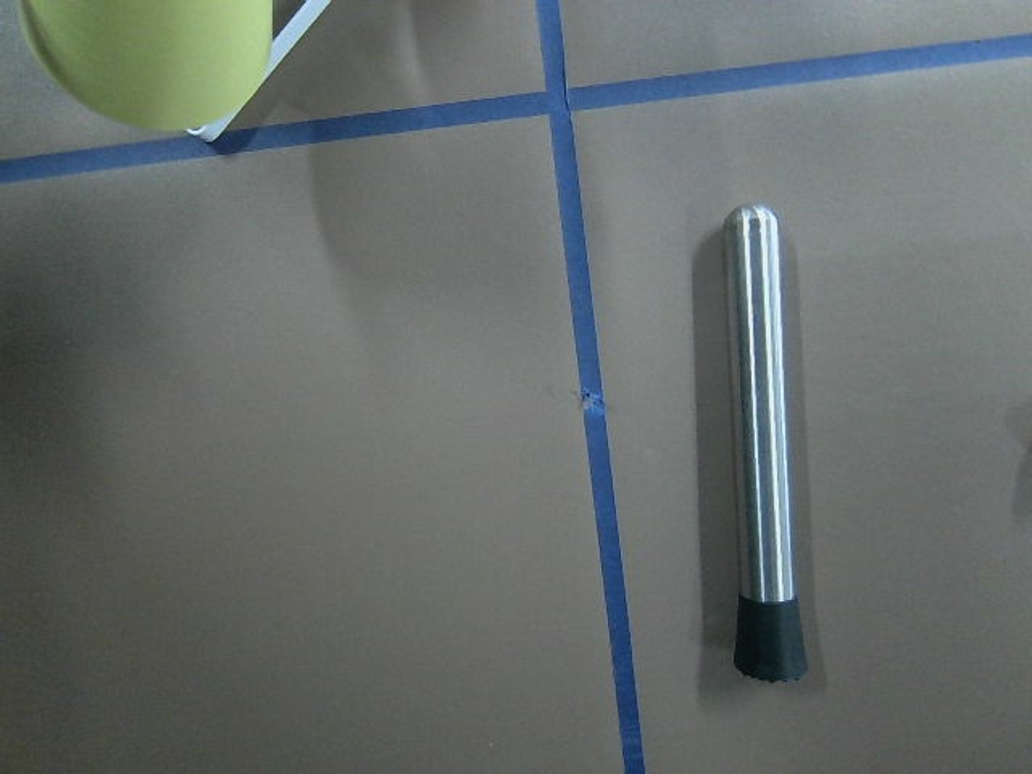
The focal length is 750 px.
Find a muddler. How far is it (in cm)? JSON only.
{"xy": [761, 436], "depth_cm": 32.9}
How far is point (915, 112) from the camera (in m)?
0.332
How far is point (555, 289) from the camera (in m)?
0.338
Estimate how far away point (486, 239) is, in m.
0.336
